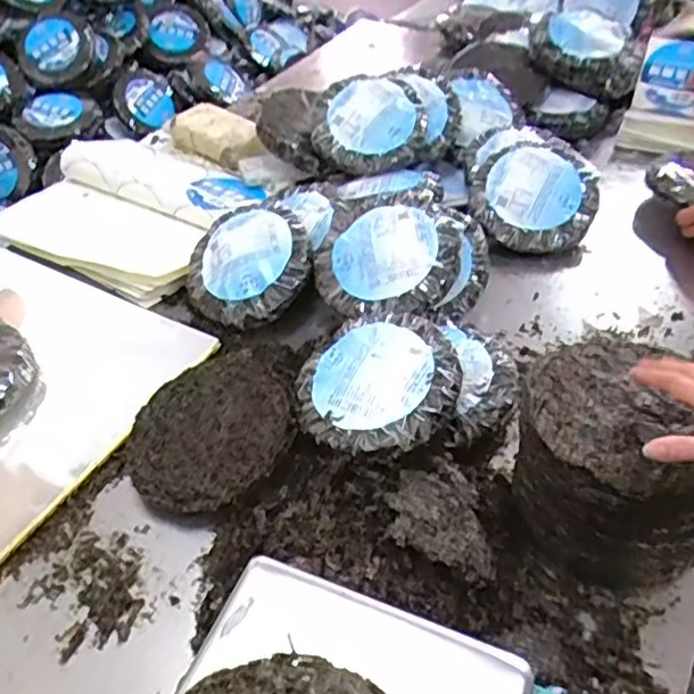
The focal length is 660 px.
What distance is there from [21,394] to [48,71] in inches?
42.40

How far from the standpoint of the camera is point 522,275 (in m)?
1.00

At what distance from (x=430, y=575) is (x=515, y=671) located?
0.585ft

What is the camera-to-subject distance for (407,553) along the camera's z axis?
663 millimetres

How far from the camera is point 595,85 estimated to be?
1295mm

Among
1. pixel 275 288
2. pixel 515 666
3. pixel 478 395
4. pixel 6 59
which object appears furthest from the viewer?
pixel 6 59

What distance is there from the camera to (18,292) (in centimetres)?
115.7

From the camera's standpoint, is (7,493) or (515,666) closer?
(515,666)

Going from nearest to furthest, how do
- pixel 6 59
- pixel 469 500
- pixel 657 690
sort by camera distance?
pixel 657 690 → pixel 469 500 → pixel 6 59

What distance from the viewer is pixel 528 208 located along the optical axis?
3.349ft

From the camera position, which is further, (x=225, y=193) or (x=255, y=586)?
(x=225, y=193)

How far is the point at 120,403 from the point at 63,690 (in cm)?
41.9

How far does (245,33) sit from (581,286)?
149.3 cm

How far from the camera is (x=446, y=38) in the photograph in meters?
1.58

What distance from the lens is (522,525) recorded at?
0.70m

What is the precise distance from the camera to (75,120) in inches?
61.26

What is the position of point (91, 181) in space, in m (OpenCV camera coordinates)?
(-0.465, -0.301, 1.207)

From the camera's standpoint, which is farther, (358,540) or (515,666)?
(358,540)

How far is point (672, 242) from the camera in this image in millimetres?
1019

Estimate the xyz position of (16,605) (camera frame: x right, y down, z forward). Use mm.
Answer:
(-350, 274, 702)

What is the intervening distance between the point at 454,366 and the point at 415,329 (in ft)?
0.24

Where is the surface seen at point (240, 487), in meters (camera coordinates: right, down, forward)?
(-0.118, 0.156, 0.739)

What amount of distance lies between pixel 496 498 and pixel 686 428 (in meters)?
0.21
